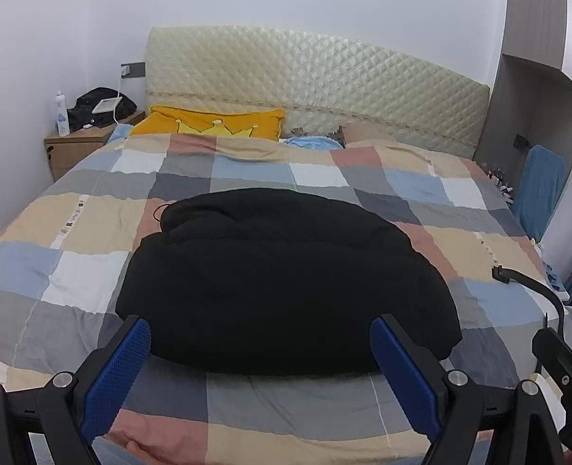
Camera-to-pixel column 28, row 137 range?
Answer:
Depth: 36.0 inches.
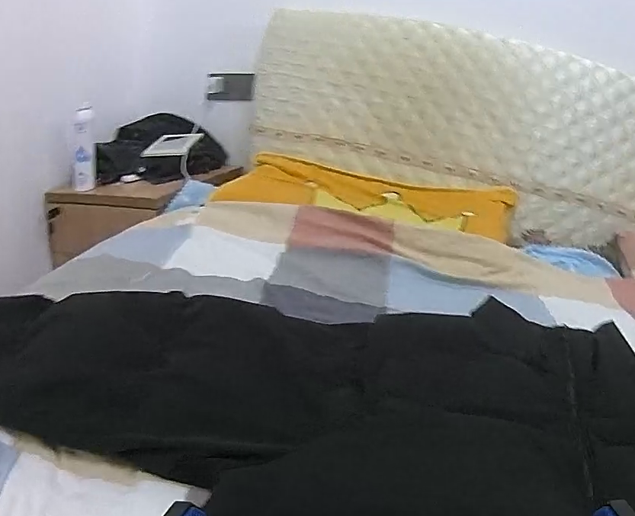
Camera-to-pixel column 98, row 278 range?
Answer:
Depth: 26.3 inches.
